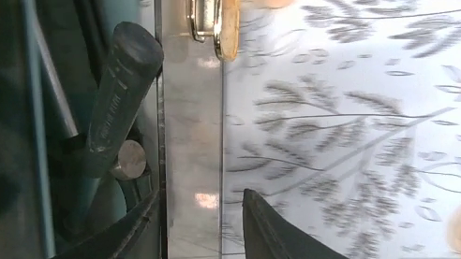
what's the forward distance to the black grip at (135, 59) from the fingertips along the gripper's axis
Measured along the approach axis, the fingertips are short of the black grip by 1.2 centimetres.
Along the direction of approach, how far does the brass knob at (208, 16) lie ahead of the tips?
Projected onto the approach axis, the distance from the fingertips to the brass knob at (208, 16) comes to 5.4 centimetres.
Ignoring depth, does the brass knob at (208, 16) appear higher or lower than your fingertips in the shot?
The brass knob at (208, 16) is higher in the shot.
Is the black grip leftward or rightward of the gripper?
To reach the black grip, the hand has to go left.
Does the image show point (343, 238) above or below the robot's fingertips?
In the image, point (343, 238) is below the robot's fingertips.
